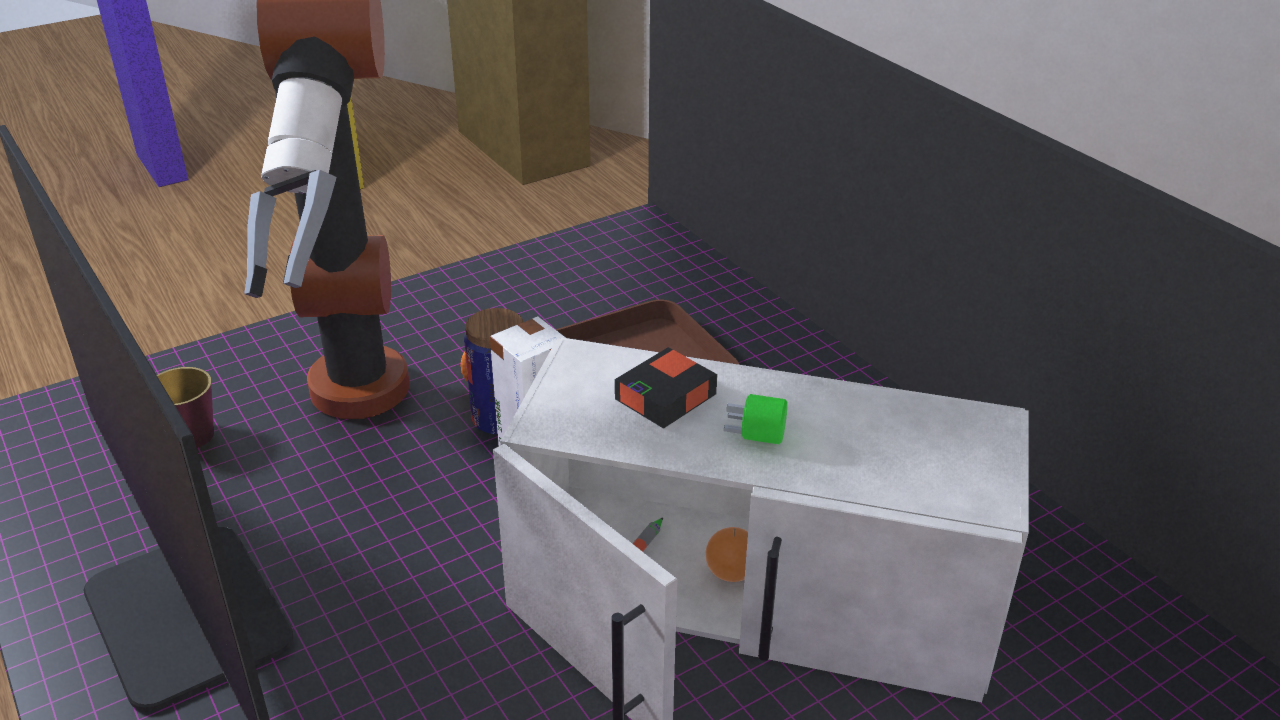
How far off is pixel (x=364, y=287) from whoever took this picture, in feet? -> 4.9
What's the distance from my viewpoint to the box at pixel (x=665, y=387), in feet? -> 4.0
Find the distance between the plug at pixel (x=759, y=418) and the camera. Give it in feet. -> 3.9
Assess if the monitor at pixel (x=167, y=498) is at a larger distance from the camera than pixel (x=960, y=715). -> No
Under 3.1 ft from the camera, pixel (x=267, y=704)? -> No
